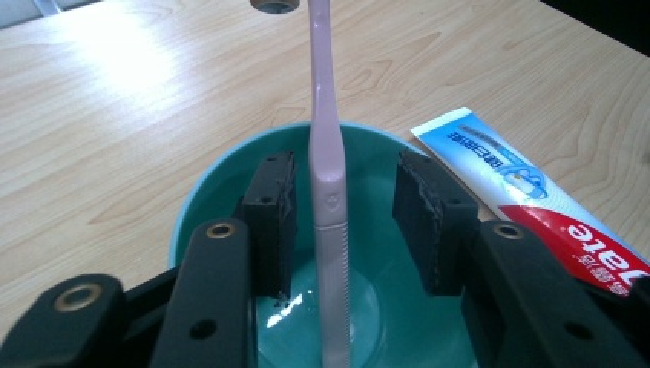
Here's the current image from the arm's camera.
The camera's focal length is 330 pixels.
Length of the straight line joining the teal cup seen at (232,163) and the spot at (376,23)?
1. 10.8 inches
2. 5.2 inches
1. 10.8 inches
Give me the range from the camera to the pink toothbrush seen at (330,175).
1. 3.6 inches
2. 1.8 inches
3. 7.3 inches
1. 3.6 inches
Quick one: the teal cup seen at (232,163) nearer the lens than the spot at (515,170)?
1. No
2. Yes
2. Yes
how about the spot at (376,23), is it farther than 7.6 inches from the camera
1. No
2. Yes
2. Yes
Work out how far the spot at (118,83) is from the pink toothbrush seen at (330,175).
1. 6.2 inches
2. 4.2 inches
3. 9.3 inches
3. 9.3 inches
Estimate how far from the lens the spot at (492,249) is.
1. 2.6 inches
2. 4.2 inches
1. 2.6 inches
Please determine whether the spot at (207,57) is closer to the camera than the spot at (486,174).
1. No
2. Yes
1. No
